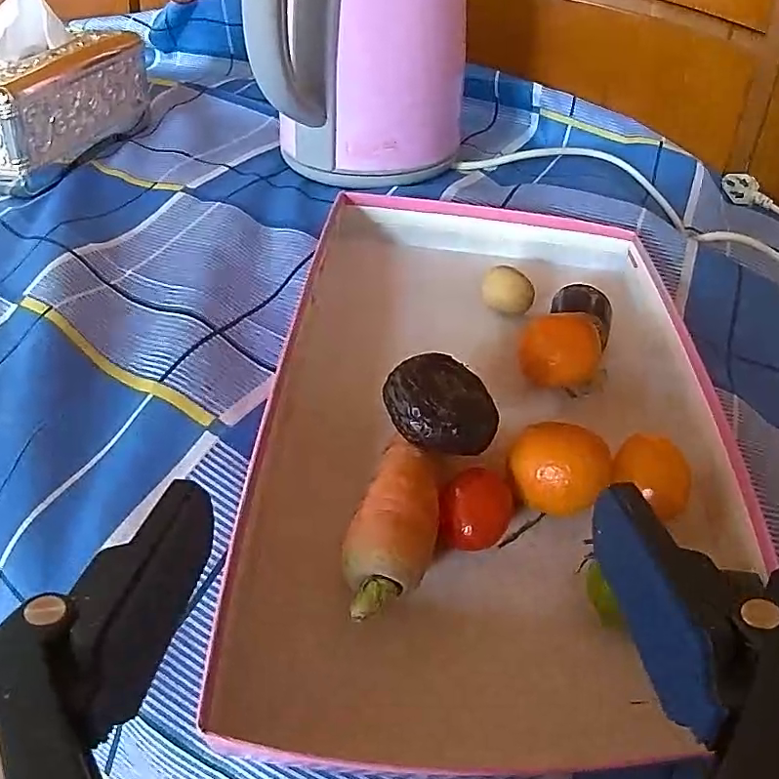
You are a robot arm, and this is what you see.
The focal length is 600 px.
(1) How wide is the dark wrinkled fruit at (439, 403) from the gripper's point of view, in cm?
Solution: I'd say 4.4 cm.
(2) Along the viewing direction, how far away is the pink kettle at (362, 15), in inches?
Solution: Around 13.8 in.
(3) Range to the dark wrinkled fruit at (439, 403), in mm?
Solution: Roughly 207 mm from the viewpoint.
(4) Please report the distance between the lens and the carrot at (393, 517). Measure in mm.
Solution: The camera is 186 mm from the carrot at (393, 517).
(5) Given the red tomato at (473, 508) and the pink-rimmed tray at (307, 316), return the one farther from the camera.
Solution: The pink-rimmed tray is deeper.
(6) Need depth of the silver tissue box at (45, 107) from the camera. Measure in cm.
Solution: About 39.4 cm from the camera.
